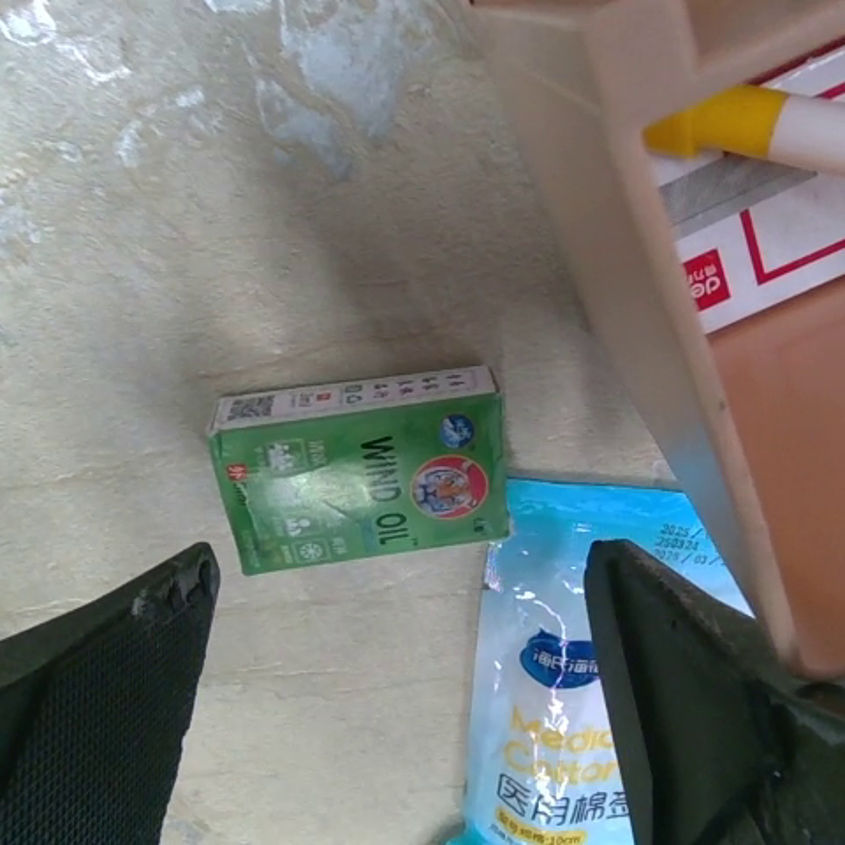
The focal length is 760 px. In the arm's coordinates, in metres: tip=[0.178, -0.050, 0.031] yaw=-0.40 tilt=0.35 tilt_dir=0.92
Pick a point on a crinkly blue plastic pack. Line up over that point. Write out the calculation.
Crinkly blue plastic pack: at (544, 793)
Where the gripper would land: (414, 539)
Offset right in the picture ≈ 0.033 m
Offset up in the picture ≈ -0.086 m
Picture right, in the arm's axes = (cos(yaw), sin(yaw)) = (cos(-0.40), sin(-0.40)) = (0.921, -0.389)
Picture up, in the arm's axes = (-sin(yaw), cos(yaw)) = (0.389, 0.921)
Move = offset right × picture right + offset up × picture up = 0.033 × (0.921, -0.389) + (-0.086) × (0.389, 0.921) = (-0.003, -0.092) m
Target = tip + move = (0.178, -0.050) + (-0.003, -0.092) = (0.175, -0.142) m
Length of the move = √((-0.003)² + (-0.092)²) = 0.092 m
Lined up before the move (within 0.02 m)? 0.092 ≥ 0.02, so no
